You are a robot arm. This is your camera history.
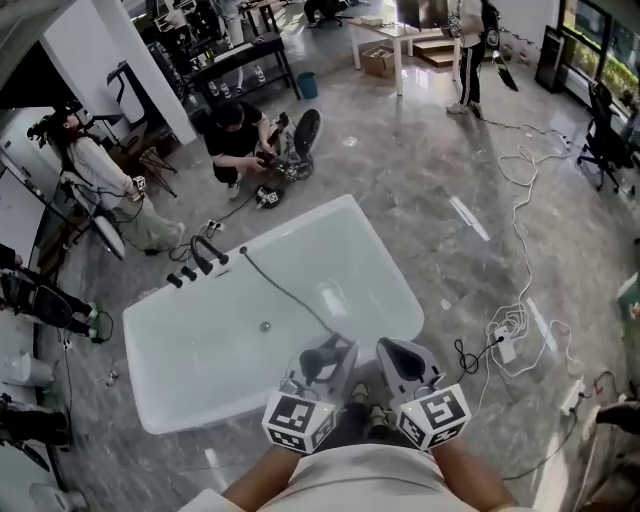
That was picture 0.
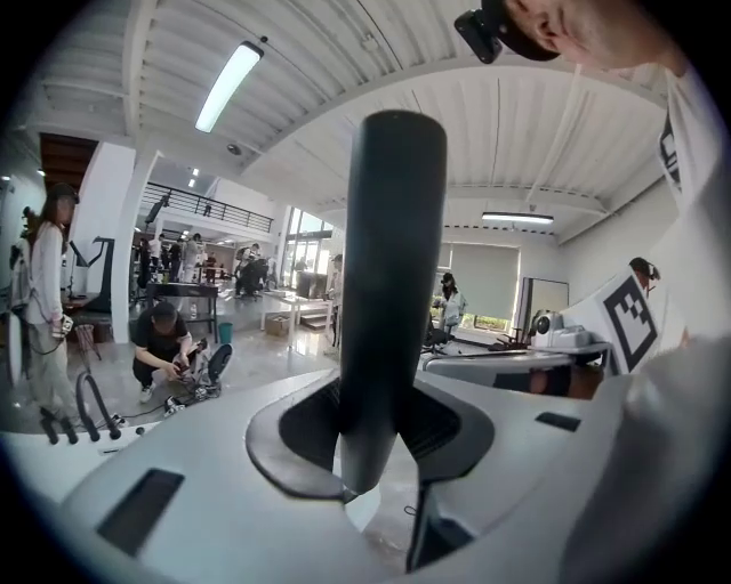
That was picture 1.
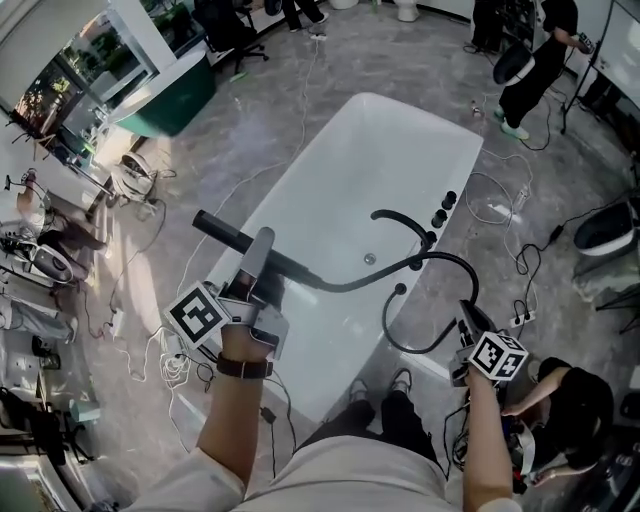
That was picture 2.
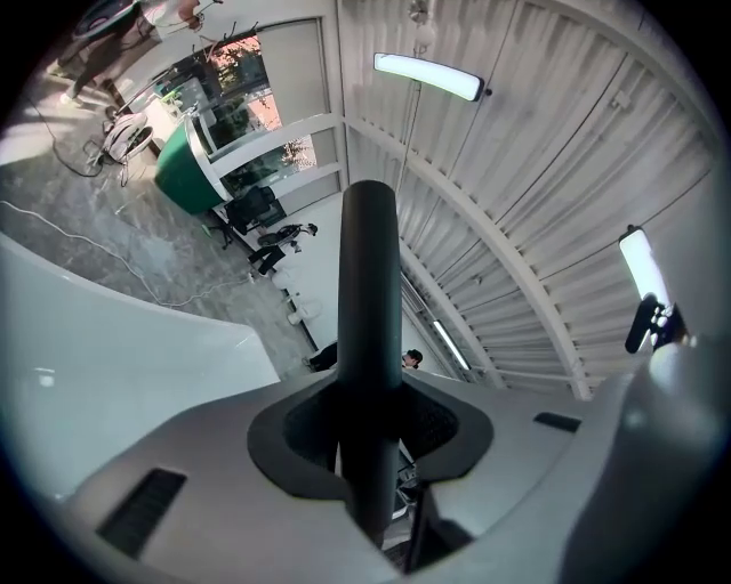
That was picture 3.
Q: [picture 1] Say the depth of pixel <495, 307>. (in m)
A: 3.67
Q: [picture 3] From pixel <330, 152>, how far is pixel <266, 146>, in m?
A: 1.19
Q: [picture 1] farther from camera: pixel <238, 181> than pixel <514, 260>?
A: no
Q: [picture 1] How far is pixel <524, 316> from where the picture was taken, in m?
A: 3.04
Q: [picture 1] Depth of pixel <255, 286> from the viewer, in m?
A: 4.00
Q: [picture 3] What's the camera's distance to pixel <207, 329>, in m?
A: 0.70
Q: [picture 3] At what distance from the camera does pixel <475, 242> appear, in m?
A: 1.81
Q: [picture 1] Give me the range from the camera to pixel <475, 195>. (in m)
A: 2.13
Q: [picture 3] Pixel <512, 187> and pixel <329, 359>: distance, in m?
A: 3.64
